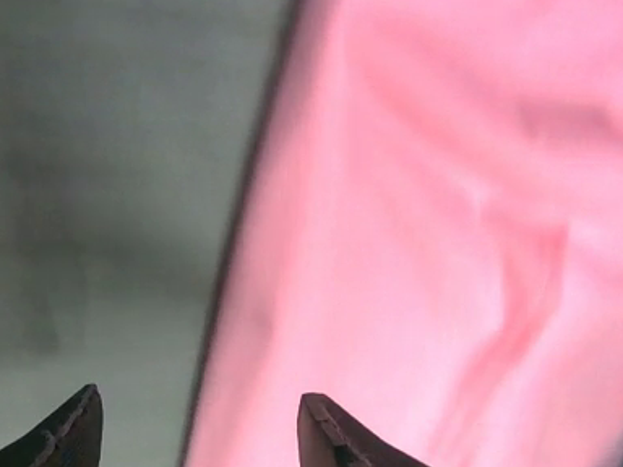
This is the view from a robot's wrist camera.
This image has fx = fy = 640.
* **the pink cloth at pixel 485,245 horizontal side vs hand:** right
